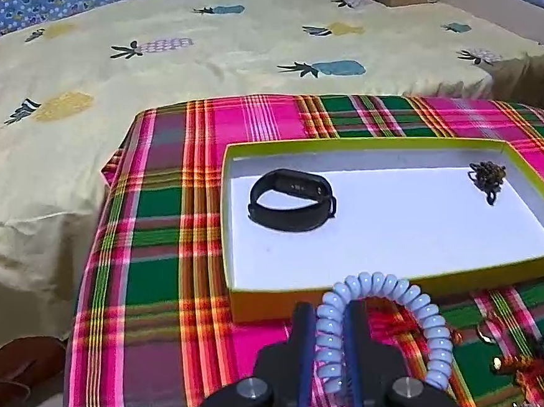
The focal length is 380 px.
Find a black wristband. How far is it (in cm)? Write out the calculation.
Location: (295, 183)
Edges: (250, 194), (335, 208)
Apparent size = √((335 − 250)² + (208 − 194)²) = 86 px
True size ≈ 6.8 cm
Distance from the camera = focal length × true size / apparent size = 380 × 6.8 / 86 = 30.0 cm
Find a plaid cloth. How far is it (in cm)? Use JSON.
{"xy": [157, 340], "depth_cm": 20.4}
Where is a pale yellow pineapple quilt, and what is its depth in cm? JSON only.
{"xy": [57, 99], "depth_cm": 55.6}
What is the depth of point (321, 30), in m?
0.928
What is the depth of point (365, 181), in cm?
33.5
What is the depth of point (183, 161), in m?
0.332
